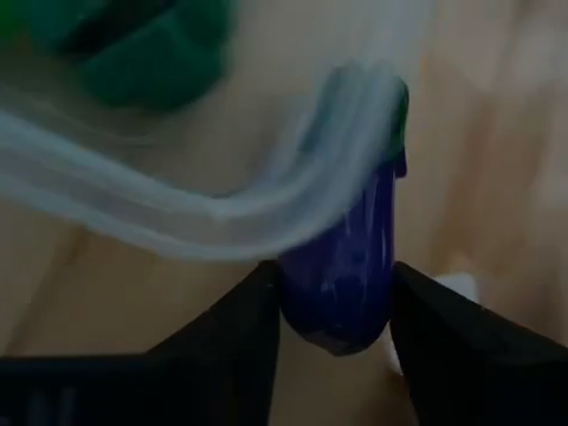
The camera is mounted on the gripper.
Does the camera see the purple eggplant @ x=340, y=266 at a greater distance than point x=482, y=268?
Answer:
no
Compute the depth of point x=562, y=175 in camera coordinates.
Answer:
0.207m
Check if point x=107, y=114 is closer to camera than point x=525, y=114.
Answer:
yes
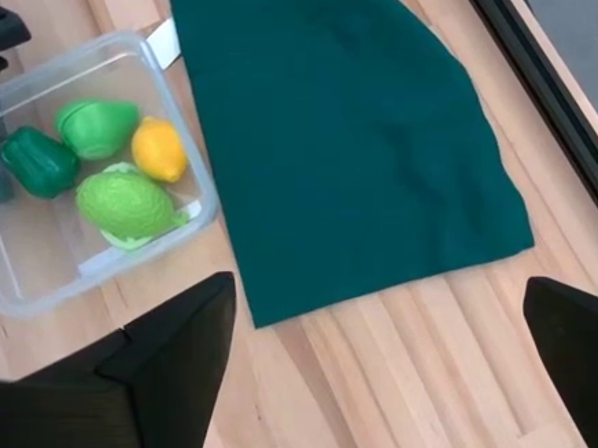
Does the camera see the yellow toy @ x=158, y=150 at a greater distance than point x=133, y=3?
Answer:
no
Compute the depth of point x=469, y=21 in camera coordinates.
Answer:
0.373m
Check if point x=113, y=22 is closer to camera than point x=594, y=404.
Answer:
no
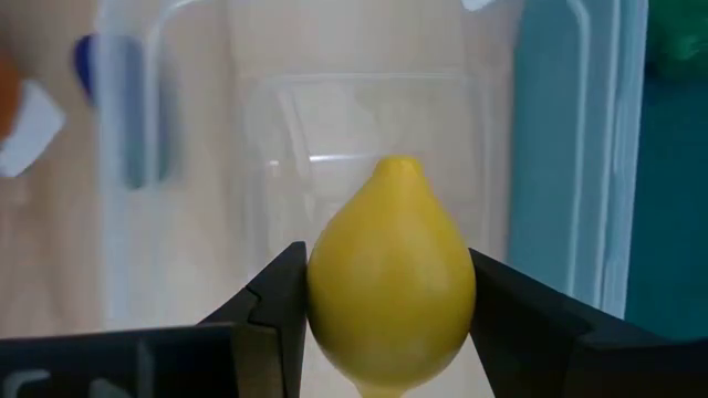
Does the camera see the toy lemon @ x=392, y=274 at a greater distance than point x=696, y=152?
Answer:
no
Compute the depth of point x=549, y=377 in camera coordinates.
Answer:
0.070m
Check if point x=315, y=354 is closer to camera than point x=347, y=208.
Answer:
no
